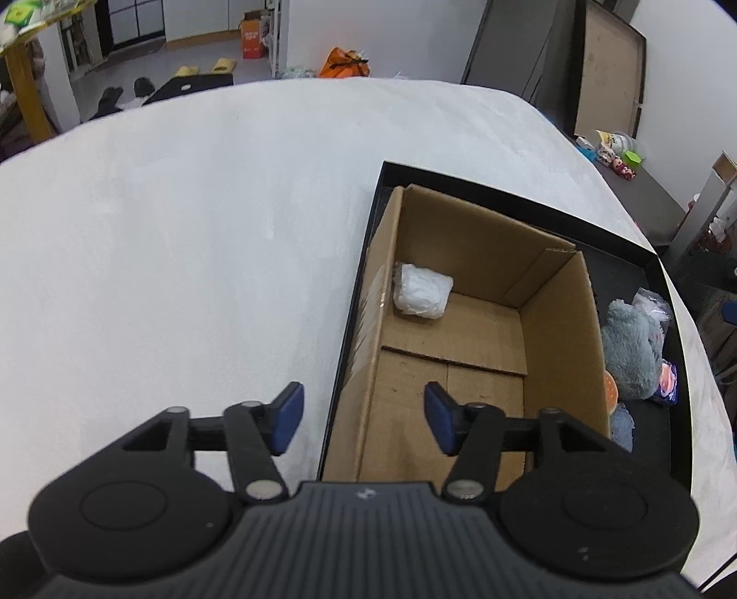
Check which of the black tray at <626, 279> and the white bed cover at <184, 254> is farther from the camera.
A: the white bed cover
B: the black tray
B
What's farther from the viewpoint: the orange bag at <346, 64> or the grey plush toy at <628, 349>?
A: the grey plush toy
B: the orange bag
B
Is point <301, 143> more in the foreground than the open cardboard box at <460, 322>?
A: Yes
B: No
B
